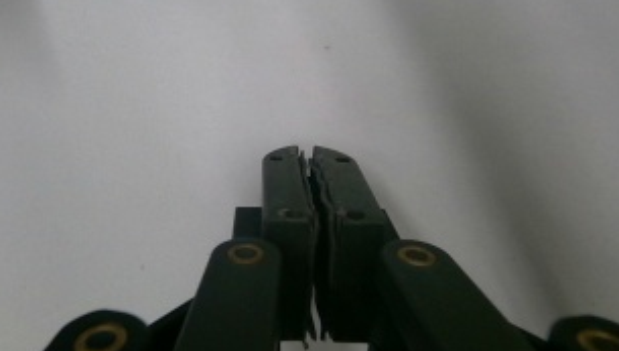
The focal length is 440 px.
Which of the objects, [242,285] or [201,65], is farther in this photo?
[201,65]

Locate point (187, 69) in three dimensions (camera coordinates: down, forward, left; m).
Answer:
(-0.029, 0.117, 0.034)

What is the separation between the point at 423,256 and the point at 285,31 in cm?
7.5

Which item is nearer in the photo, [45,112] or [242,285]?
[242,285]

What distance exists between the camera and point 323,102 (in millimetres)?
117

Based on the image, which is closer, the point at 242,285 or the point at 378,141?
the point at 242,285

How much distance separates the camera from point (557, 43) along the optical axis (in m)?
0.122

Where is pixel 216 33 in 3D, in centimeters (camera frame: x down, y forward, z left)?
(-4.0, 11.9, 2.6)

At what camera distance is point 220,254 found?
69 mm

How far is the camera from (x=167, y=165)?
0.113 meters

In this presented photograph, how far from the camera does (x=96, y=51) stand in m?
0.117

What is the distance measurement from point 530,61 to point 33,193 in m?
0.137

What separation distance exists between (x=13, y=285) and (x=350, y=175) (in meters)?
0.091

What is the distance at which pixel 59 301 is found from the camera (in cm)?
10.7

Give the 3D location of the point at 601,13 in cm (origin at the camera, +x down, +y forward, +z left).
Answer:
(-4.4, 12.4, -7.8)

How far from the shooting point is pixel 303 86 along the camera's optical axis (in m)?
0.118

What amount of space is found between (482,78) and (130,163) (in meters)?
0.095

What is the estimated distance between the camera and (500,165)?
4.58 inches

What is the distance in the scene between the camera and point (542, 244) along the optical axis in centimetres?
11.4

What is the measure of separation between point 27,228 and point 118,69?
4.9cm

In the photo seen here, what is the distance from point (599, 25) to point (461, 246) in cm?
7.1
